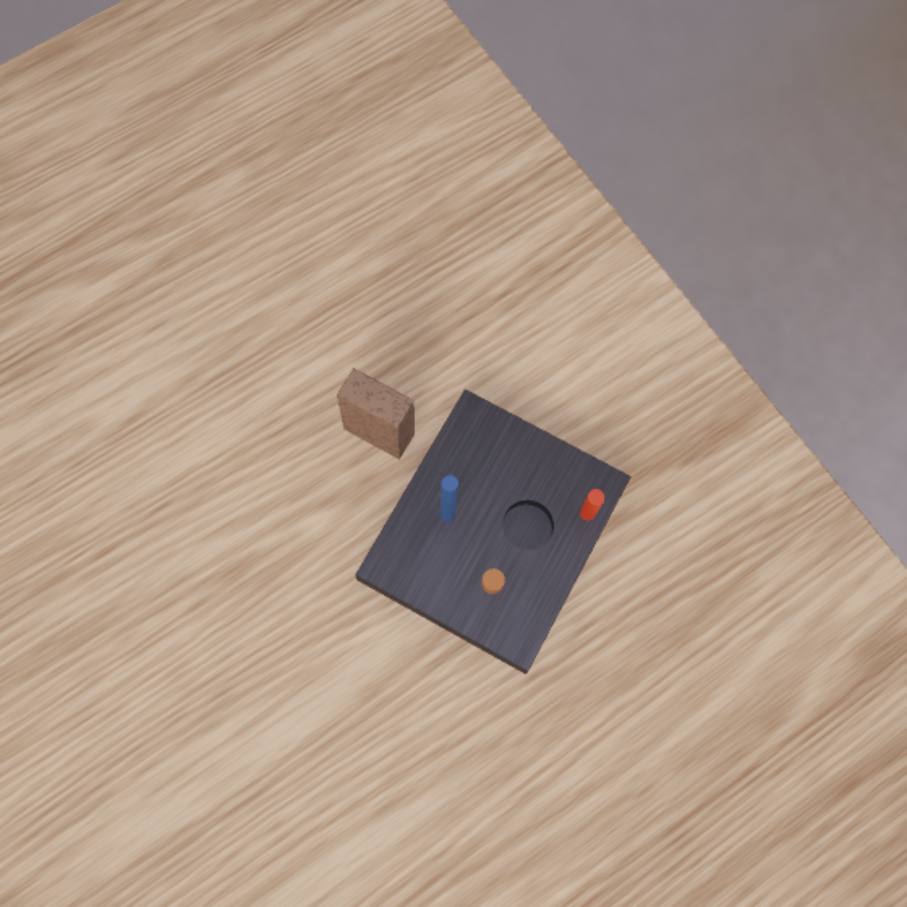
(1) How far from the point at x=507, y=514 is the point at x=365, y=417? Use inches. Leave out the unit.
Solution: 4.2
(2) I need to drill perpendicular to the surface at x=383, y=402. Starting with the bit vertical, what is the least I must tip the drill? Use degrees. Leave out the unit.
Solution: 0
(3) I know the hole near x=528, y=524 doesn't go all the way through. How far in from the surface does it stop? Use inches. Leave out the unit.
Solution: 0.4
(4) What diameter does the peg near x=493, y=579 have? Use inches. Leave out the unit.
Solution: 0.5
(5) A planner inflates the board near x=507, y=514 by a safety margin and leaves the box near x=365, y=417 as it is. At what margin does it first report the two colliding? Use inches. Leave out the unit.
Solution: 0.6
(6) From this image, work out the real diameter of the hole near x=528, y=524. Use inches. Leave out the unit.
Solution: 1.2
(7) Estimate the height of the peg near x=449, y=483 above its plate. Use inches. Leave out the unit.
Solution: 2.7
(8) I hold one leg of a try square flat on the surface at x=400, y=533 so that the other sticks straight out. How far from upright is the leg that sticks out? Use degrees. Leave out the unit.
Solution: 0
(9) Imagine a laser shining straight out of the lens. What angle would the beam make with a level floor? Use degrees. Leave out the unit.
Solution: 73
